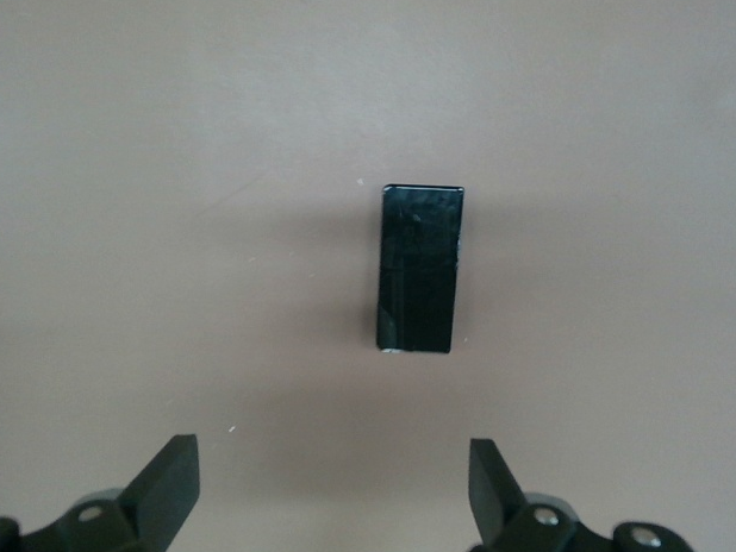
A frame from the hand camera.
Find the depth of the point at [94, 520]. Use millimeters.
roughly 103 millimeters
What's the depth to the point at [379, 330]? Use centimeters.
roughly 44.3 centimeters
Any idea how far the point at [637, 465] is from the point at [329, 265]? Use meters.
roughly 0.391 meters
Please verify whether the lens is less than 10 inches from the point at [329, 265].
nope
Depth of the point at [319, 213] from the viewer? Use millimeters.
roughly 421 millimeters
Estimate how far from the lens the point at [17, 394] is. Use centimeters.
roughly 46.6 centimeters
